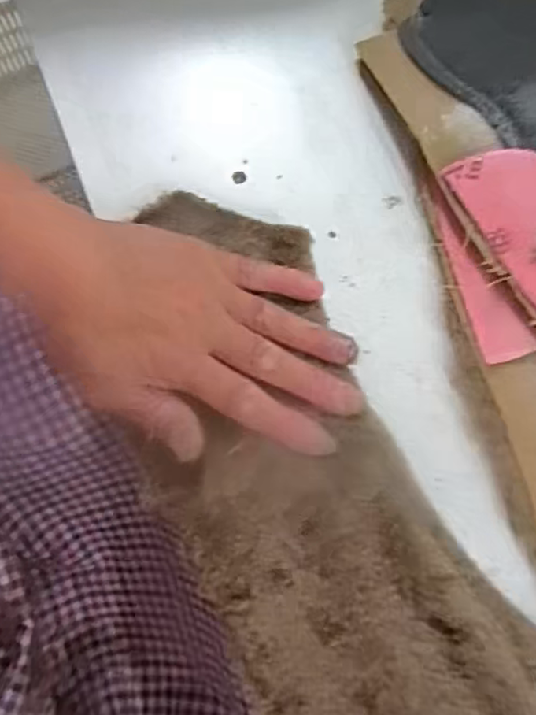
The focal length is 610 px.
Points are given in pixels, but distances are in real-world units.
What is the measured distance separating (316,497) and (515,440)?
0.102 metres

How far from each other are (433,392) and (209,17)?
0.299 meters

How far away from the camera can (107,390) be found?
0.968 feet

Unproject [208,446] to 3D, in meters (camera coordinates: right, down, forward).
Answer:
(-0.029, 0.035, 0.303)

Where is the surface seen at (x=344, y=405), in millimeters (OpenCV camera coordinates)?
(36, 16, 313)

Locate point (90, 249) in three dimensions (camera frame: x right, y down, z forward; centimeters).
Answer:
(-8.9, -5.7, 29.2)

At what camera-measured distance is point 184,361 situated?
0.296m

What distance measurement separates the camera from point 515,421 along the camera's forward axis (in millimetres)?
319

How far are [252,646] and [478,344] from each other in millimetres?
175

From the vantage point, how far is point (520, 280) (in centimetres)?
31.6

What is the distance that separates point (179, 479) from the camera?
0.304 metres

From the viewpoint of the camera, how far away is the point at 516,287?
0.318 meters

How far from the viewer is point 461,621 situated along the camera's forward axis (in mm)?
290

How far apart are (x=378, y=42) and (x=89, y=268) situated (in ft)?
0.775

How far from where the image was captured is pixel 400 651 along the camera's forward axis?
287 millimetres

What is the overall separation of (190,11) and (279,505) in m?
0.338

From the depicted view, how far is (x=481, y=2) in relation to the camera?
33.0 cm
